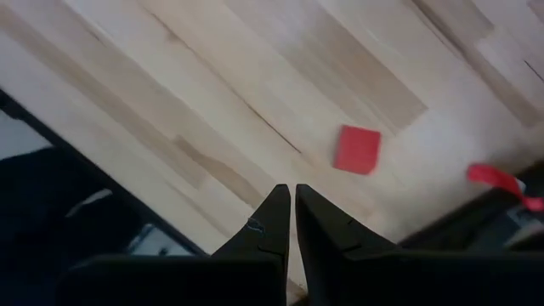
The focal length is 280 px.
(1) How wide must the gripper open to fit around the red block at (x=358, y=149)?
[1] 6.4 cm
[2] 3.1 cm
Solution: 2
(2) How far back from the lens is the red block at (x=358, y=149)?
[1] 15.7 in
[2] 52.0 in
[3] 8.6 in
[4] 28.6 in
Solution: 3
